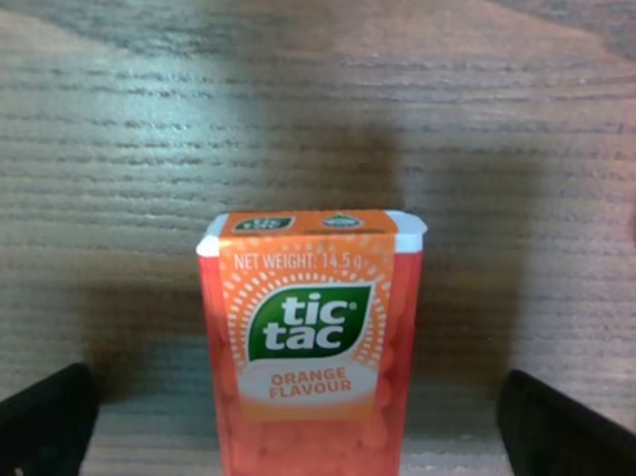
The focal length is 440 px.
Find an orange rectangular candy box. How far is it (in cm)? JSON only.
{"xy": [311, 273], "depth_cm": 7.2}
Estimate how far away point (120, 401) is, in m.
0.10
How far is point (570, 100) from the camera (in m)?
0.08
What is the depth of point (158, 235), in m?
0.09
